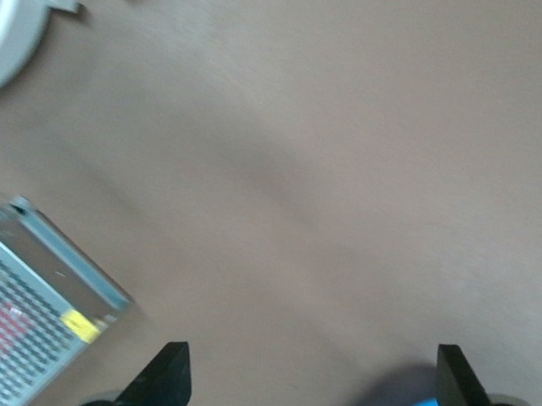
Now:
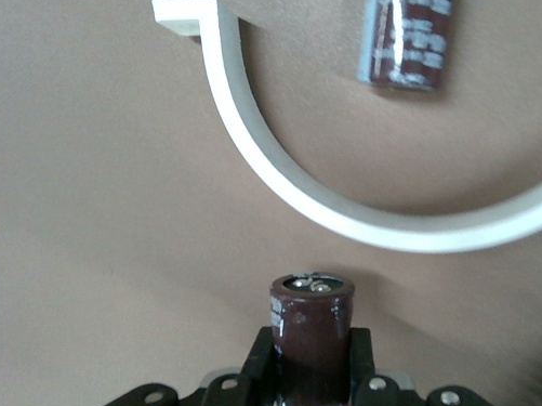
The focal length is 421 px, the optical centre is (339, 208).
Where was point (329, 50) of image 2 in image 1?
out of view
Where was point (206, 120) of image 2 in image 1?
out of view
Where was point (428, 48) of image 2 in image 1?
out of view
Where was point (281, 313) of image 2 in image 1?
out of view
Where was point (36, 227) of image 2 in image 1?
out of view
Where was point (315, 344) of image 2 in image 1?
out of view
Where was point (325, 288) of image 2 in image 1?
out of view
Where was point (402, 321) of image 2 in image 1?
out of view
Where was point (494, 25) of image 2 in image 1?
out of view
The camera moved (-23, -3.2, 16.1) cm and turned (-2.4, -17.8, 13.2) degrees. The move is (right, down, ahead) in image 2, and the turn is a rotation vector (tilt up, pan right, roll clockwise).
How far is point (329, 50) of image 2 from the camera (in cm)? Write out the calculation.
Match in image 1: out of view, so can't triangulate
Depth by eye ≈ 16.4 cm
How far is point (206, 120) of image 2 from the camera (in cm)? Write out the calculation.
Match in image 1: out of view, so can't triangulate
Depth by eye ≈ 18.2 cm
